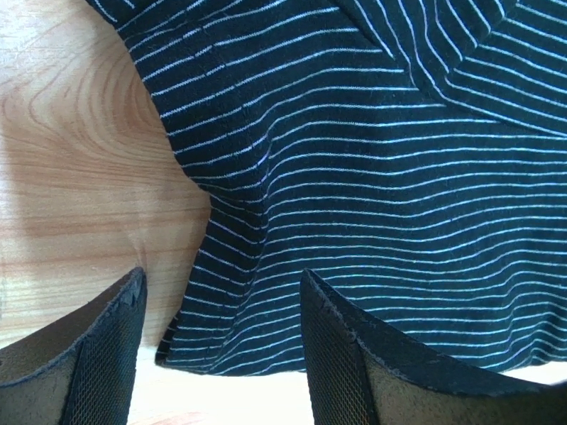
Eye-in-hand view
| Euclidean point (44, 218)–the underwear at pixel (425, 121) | 13 cm |
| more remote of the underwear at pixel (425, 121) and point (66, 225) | the underwear at pixel (425, 121) |
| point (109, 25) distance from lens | 12 cm |
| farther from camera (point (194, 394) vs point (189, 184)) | point (194, 394) |
